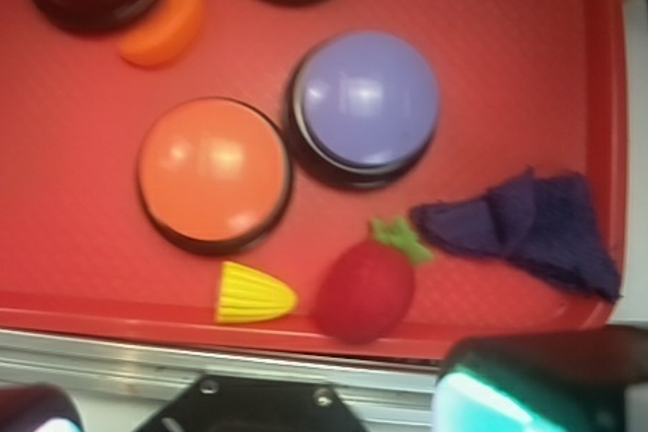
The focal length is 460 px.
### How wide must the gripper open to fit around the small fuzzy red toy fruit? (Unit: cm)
4

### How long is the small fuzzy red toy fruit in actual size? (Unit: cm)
7

